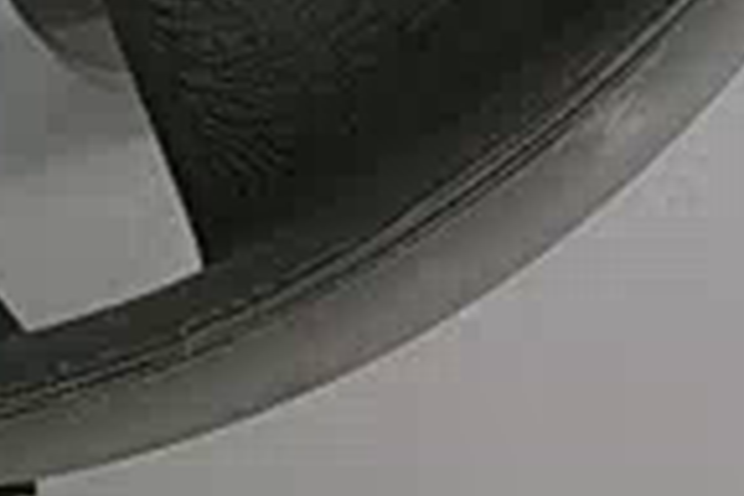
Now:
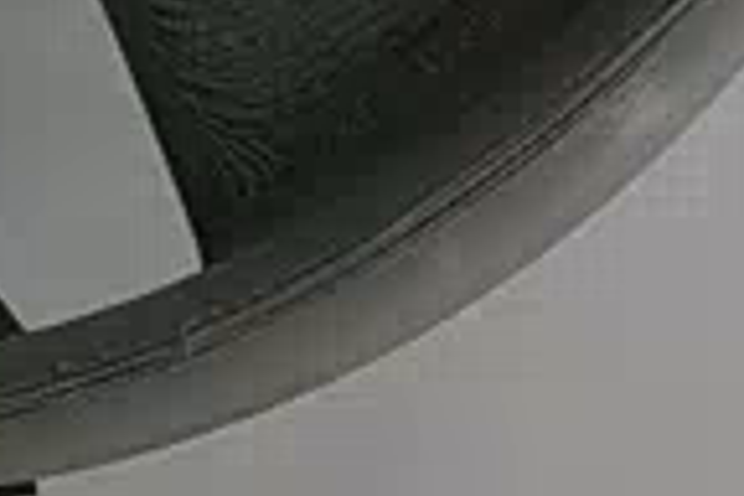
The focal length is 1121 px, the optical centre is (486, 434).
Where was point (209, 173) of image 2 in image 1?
on the gripper
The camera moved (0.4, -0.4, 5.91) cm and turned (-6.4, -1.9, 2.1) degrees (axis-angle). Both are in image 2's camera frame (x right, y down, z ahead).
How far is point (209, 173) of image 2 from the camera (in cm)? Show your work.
Same point in image 1: it moves with the camera, so can't triangulate
Depth ≈ 12.9 cm
